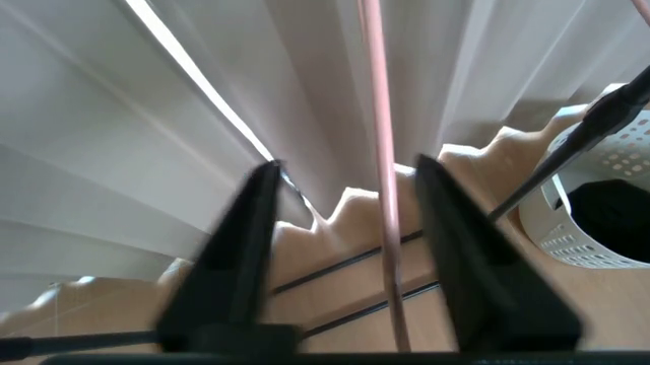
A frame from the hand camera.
Q1. Say how much deeper the surface at (378, 329) sits than the surface at (149, 199).
1) 62.1cm
2) 22.3cm
3) 37.2cm
A1. 3) 37.2cm

Q2. Is the surface at (437, 306) at less than 250cm from the camera?
1) Yes
2) No
A2. 1) Yes

Q3. What's the camera's distance to the surface at (627, 30)?
1) 191.4cm
2) 119.8cm
3) 75.0cm
4) 46.9cm
A3. 3) 75.0cm

